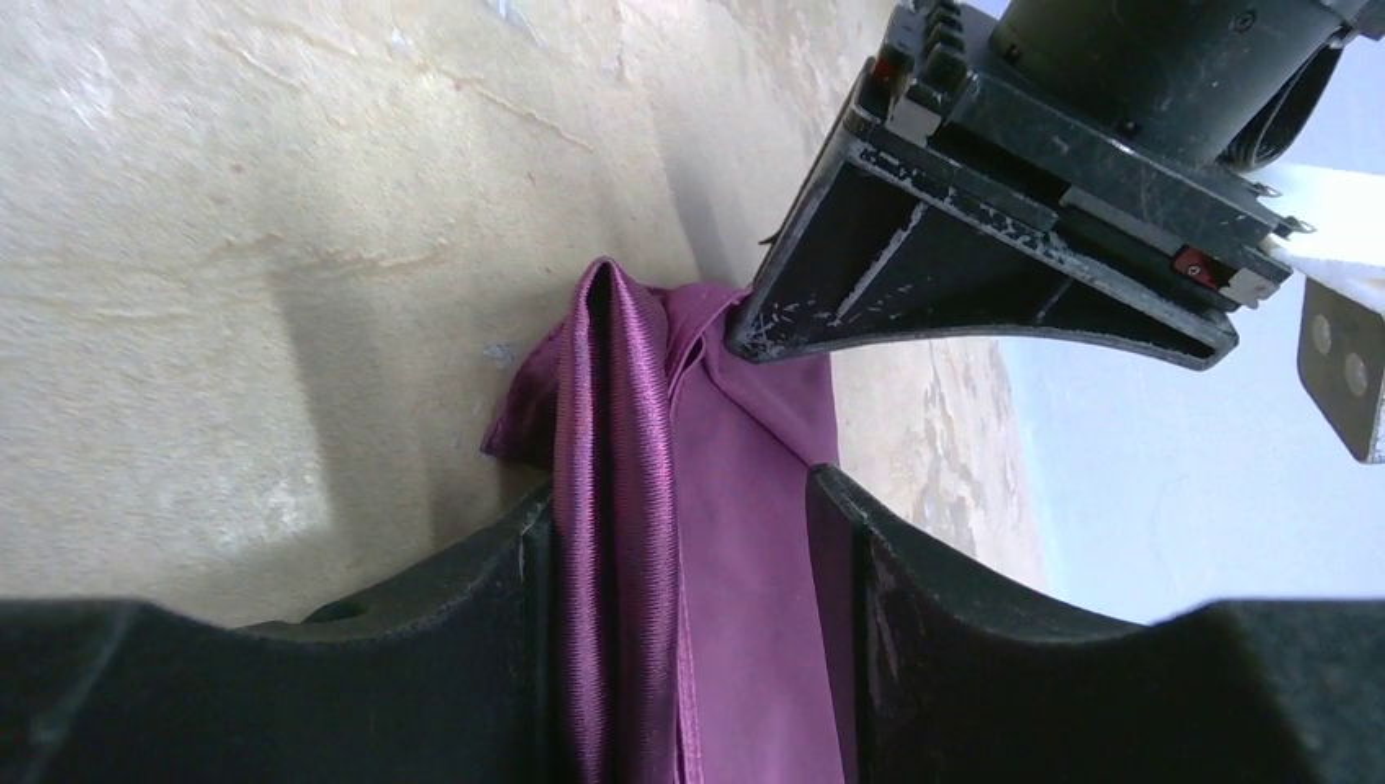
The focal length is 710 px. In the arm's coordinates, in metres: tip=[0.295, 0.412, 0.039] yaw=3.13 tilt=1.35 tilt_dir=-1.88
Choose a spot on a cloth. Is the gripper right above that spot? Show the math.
Cloth: pixel (699, 481)
Where the gripper would land: (594, 491)
Error right in the image ≈ 0.033 m
Error up in the image ≈ 0.006 m
Image right, in the arm's axes = (cos(yaw), sin(yaw)) = (cos(3.13), sin(3.13)) = (-1.000, 0.012)
Image up, in the arm's axes = (-sin(yaw), cos(yaw)) = (-0.012, -1.000)
Move = error right × image right + error up × image up = 0.033 × (-1.000, 0.012) + 0.006 × (-0.012, -1.000) = (-0.033, -0.006) m
Goal = tip + move = (0.295, 0.412) + (-0.033, -0.006) = (0.262, 0.406) m
Length of the move = √((-0.033)² + (-0.006)²) = 0.034 m
Lined up (within 0.02 m)? 0.034 ≥ 0.02, so no
